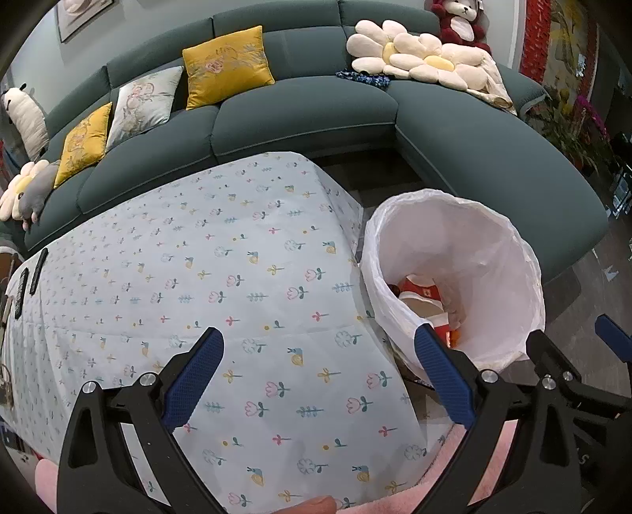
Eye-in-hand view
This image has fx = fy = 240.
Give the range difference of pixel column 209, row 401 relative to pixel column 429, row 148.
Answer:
Around -42.4 cm.
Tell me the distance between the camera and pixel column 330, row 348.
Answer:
Around 22.6 cm.
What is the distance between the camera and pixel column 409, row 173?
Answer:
Around 106.9 cm.
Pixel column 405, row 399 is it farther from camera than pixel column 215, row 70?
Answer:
No.
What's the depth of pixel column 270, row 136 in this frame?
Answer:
Around 73.4 cm.
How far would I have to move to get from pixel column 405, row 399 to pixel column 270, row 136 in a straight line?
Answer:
Around 80.1 cm.
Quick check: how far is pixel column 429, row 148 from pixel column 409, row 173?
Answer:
Around 46.7 cm.
